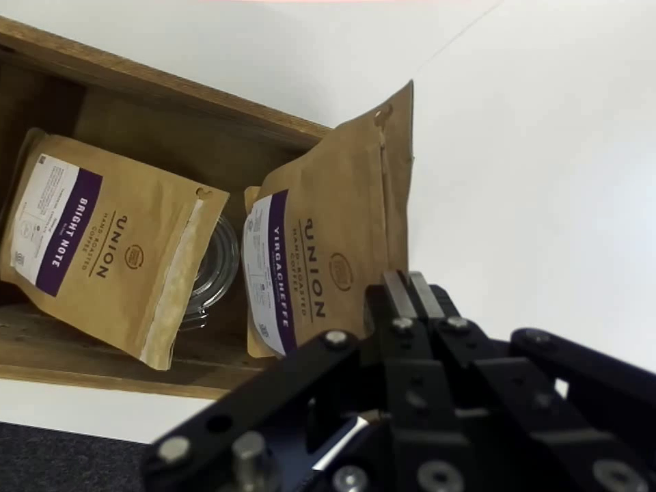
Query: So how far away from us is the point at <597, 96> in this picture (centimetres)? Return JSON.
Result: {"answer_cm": 62.2}
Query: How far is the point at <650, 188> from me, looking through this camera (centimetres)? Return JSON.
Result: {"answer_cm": 68.3}
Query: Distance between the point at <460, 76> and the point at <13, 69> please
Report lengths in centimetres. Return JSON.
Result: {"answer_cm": 44.9}
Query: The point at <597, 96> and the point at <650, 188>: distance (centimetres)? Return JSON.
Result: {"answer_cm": 16.9}
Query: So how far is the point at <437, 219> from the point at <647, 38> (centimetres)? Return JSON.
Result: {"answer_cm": 39.0}
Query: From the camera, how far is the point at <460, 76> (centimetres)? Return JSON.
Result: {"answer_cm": 54.4}
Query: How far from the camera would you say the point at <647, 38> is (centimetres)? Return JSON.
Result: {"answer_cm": 63.8}
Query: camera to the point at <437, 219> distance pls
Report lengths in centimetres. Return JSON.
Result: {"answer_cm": 56.2}
